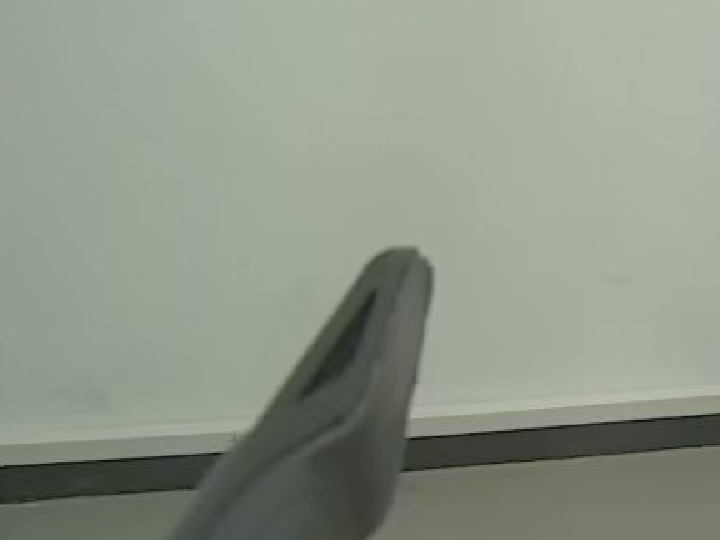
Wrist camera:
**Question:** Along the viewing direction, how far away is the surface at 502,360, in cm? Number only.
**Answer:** 79.7

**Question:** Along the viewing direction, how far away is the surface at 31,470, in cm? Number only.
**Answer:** 86.2

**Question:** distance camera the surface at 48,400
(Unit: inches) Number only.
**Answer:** 33.2

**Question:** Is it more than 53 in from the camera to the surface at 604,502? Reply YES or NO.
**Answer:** NO

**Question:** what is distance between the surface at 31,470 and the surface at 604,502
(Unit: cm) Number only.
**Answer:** 49.9

